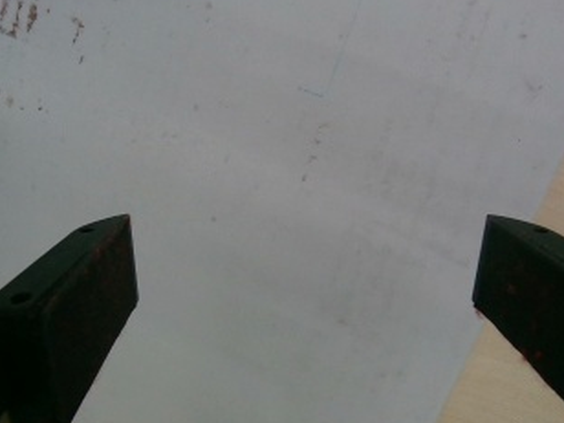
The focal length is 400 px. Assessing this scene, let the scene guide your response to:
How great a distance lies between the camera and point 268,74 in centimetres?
22.9

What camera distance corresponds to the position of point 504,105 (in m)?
0.21

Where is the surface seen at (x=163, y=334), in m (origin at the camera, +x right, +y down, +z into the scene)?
(-0.075, 0.078, 0.250)

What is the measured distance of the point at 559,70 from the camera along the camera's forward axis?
206 millimetres

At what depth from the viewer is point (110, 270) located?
0.08 meters

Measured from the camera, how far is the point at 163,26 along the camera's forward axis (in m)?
0.24

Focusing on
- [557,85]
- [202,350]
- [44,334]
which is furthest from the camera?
[202,350]

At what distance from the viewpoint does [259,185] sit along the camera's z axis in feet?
0.77

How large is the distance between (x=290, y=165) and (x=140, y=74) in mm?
110

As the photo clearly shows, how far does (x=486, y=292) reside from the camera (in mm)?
93

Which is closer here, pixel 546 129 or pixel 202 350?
pixel 546 129

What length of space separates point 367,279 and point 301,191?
0.204 ft

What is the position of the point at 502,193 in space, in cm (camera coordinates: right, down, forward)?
(11.6, -1.0, 21.3)

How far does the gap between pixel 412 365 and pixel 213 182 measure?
0.511ft

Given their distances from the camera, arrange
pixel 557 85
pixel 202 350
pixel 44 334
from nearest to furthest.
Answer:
pixel 44 334
pixel 557 85
pixel 202 350

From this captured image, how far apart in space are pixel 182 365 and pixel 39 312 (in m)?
0.21

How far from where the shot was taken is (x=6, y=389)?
0.06m

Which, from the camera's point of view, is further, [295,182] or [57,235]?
[57,235]

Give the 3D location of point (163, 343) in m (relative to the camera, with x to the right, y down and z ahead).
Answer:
(-0.075, 0.084, 0.250)

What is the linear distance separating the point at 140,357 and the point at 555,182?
0.26 metres

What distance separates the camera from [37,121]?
25.5 centimetres

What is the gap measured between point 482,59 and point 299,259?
0.475ft
